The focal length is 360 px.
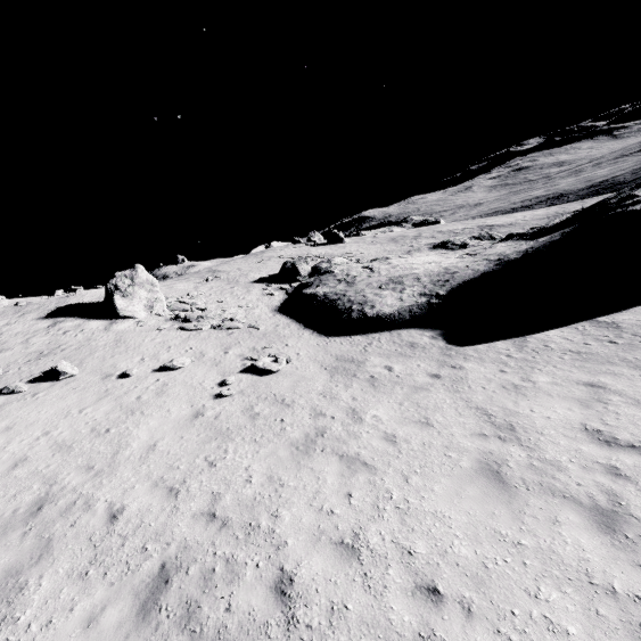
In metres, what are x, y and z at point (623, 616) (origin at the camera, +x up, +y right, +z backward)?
(-3.35, 3.43, -4.11)

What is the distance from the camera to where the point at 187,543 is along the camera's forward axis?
6347 mm

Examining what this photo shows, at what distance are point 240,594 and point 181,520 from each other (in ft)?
7.44

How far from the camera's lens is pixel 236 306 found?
81.8 ft

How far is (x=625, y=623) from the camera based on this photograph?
4.04 meters

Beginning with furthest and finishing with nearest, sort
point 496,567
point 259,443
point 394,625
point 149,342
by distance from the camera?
point 149,342 → point 259,443 → point 496,567 → point 394,625

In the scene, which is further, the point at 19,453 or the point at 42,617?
the point at 19,453

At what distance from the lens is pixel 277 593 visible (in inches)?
201

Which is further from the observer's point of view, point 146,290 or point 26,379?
point 146,290

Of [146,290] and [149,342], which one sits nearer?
[149,342]

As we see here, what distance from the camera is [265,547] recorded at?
19.5ft

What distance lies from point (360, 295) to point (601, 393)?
13.1 metres

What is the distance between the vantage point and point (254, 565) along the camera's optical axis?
18.5 ft

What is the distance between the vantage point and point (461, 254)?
91.6 feet

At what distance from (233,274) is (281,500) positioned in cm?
3214

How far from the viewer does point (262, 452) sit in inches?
346

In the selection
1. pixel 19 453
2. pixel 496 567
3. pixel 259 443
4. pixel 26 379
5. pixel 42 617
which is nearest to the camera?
pixel 496 567

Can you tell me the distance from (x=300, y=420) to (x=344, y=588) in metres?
5.30

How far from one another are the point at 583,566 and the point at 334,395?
7456 mm

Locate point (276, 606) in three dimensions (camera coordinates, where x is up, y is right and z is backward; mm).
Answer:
(-3824, -589, -4924)

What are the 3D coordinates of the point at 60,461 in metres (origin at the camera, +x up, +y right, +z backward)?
(-3.59, -6.60, -9.39)

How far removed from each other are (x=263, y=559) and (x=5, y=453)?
28.2 ft

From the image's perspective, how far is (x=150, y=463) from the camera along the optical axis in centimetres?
896
